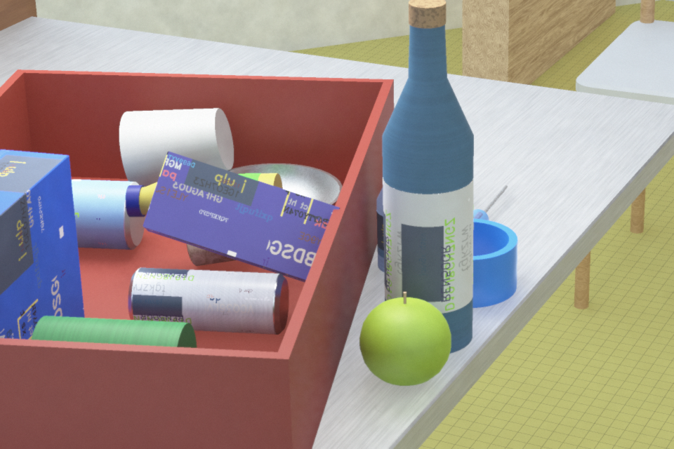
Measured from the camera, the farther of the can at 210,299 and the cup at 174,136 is the cup.
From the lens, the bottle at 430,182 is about 1.4m away.
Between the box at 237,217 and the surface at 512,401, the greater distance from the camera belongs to the surface at 512,401.
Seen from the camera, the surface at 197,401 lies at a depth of 1.2m.
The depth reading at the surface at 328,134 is 1.8m.
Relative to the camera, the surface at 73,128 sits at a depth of 1.8m.
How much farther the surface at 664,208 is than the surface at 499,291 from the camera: 2.2m.
